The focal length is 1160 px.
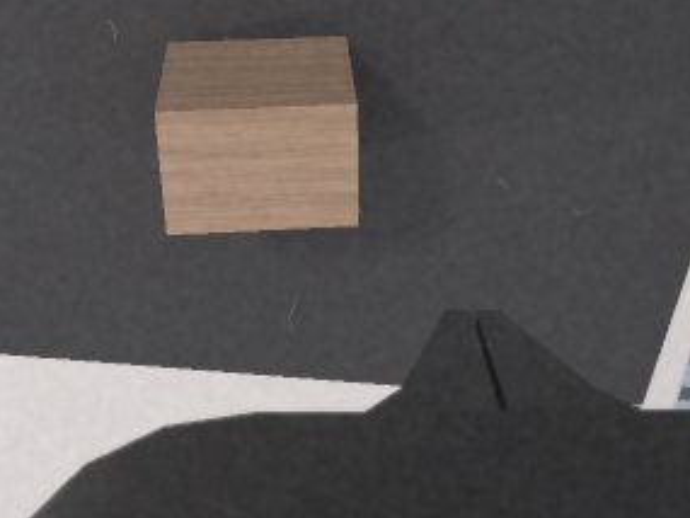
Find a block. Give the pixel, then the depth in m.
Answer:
[257,136], 0.235 m

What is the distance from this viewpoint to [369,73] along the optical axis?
268 millimetres

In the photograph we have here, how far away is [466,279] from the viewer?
0.990 feet

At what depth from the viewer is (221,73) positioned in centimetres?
24.6

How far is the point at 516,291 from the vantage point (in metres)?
0.305

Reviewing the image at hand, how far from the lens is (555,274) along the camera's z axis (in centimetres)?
30.3

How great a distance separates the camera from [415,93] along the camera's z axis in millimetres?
272

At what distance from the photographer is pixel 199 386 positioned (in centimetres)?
31.5
